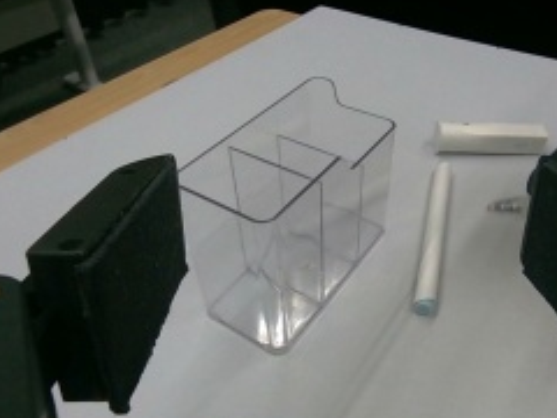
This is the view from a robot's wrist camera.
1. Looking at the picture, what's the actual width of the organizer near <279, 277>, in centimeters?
14.8 cm
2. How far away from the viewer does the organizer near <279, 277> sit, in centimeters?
24.5 cm
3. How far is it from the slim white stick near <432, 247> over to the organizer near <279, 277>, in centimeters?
12.6 cm
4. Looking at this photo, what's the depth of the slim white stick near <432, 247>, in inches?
13.0 in
